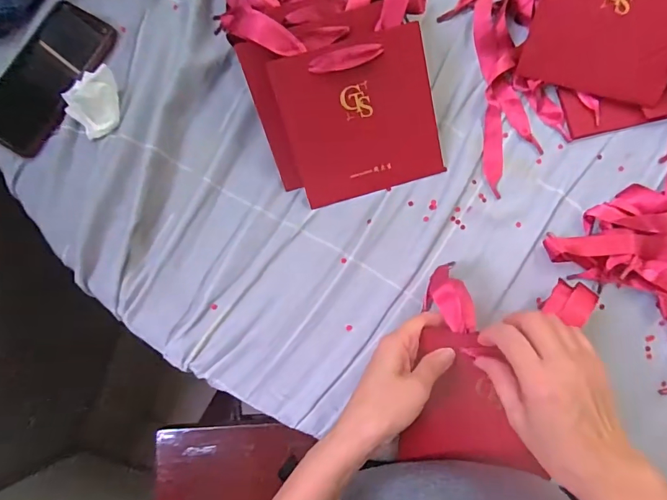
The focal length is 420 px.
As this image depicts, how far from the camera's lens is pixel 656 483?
9.78 inches

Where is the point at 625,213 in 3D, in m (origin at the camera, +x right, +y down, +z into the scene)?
(0.278, -0.034, 0.382)

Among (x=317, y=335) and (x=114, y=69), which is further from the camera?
(x=114, y=69)

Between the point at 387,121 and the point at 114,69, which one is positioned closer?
the point at 387,121

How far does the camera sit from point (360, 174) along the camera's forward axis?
0.42 metres

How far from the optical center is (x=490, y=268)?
40.4 centimetres

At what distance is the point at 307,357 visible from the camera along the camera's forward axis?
40.5 cm

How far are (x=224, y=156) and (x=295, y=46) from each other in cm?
13.3

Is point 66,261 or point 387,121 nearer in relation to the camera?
point 387,121

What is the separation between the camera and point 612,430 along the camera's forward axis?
26.4cm

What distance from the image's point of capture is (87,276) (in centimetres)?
43.4

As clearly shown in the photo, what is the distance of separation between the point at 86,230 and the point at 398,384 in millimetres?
336

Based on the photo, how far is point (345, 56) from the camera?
0.37m

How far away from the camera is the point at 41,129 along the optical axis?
1.473 ft

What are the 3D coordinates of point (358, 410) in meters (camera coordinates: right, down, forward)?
(0.019, 0.115, 0.298)

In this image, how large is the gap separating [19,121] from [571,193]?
558 millimetres

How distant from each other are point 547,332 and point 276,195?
27.9cm

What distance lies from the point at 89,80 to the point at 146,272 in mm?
194

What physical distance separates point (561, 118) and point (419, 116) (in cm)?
15.2

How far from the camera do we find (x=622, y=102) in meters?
0.40

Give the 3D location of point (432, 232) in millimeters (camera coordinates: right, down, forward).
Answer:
(100, -17, 413)
